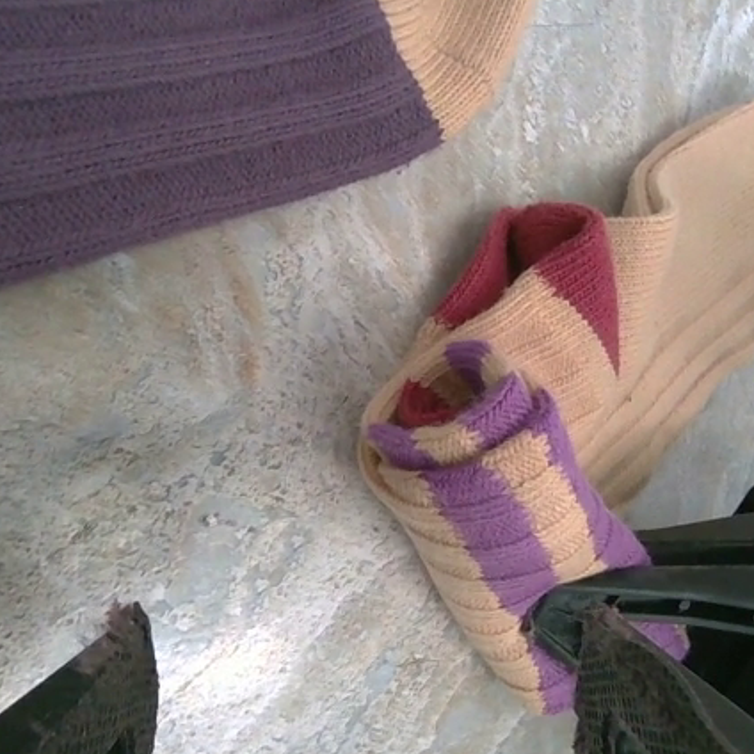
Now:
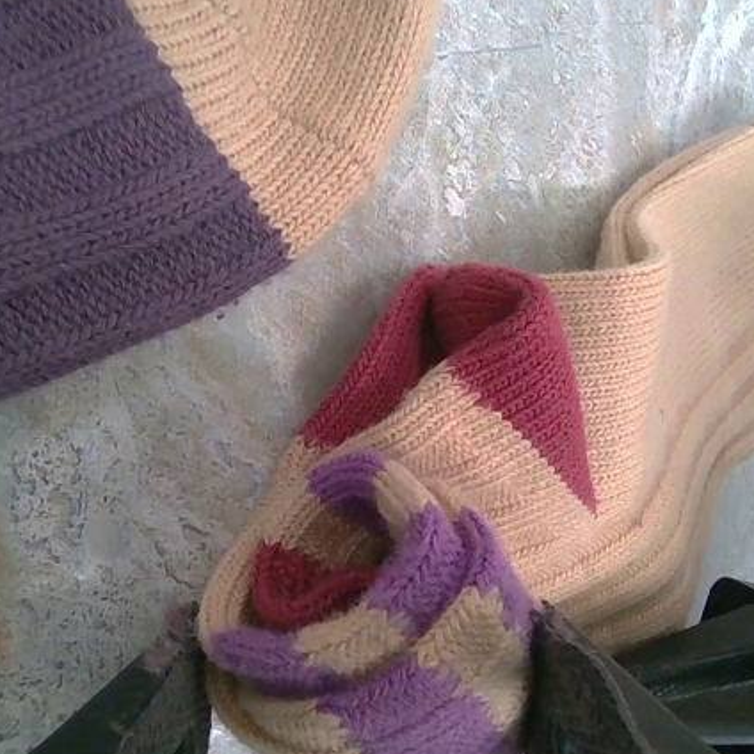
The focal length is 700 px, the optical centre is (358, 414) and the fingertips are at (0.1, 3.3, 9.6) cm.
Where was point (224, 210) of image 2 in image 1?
[409, 103]
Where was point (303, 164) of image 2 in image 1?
[453, 80]
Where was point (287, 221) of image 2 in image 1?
[442, 115]
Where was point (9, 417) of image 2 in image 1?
[266, 229]
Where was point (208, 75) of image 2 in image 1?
[404, 21]
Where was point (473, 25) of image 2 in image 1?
[547, 6]
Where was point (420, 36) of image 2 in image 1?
[527, 4]
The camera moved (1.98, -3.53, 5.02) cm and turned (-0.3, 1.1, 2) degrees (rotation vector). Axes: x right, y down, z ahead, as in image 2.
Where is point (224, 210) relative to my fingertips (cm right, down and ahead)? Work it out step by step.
Same point in image 1: (409, 103)
Lens distortion: small
Without the rotation = (409, 103) rotated by (0.3, -1.1, -2) degrees = (385, 98)
Parallax in x = 385 - 224 = 161 px
Pixels from centre = 385 - 358 = 27 px
Depth = (focal length × move right - pixels from centre × move ahead) / parallax = (700 × 1.98 - 27 × 5.02) / 161 = (1386 - 135.54) / 161 = 1250.46 / 161 = 7.8 cm
Right of the camera = (x - centre x) × depth / focal length = (224 - 358) × 7.8 / 700 = -1.5 cm
Down from the camera = (y - centre y) × depth / focal length = (210 - 414) × 7.8 / 700 = -2.3 cm
From the fingertips = (right, down, depth) - fingertips = (-1.5, -2.3, 7.8) - (0.1, 3.3, 9.6) = (-1.6, -5.6, -1.8) cm
Between the fingers? no
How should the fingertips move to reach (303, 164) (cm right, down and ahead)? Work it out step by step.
Same point in image 1: (453, 80)
Lens distortion: small
Without the rotation = (453, 80) rotated by (0.3, -1.1, -2) degrees = (428, 73)
Parallax in x = 428 - 303 = 125 px
Pixels from centre = 428 - 358 = 70 px
Depth = (focal length × move right - pixels from centre × move ahead) / parallax = (700 × 1.98 - 70 × 5.02) / 125 = (1386 - 351.4) / 125 = 1034.6 / 125 = 8.3 cm
Right of the camera = (x - centre x) × depth / focal length = (303 - 358) × 8.3 / 700 = -0.7 cm
Down from the camera = (y - centre y) × depth / focal length = (164 - 414) × 8.3 / 700 = -3.0 cm
From the fingertips = (right, down, depth) - fingertips = (-0.7, -3.0, 8.3) - (0.1, 3.3, 9.6) = (-0.8, -6.3, -1.3) cm
Between the fingers? no
